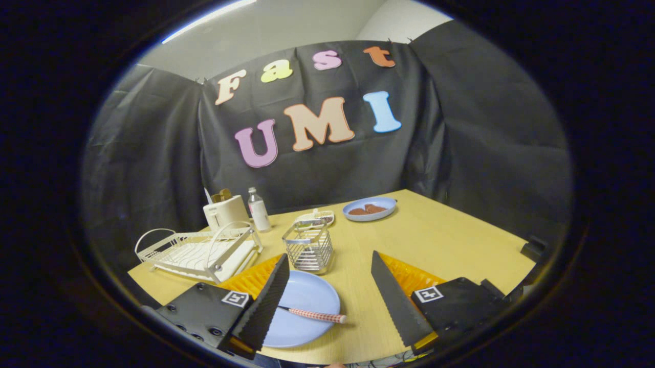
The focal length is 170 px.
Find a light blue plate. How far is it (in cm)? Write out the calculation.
Location: (383, 202)
Edge pixels: (343, 213), (396, 205)
Apparent span = sqrt((396 - 343)**2 + (213 - 205)**2) = 54 px
Real span ~ 19.5 cm
Depth = focal length * real span / apparent span = 170 * 19.5 / 54 = 61.4 cm
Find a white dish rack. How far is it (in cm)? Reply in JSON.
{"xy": [217, 258], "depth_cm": 23.8}
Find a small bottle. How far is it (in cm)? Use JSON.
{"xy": [256, 202], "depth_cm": 57.8}
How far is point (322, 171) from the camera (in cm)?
92.6
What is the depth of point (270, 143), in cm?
92.1
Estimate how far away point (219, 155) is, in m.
0.947
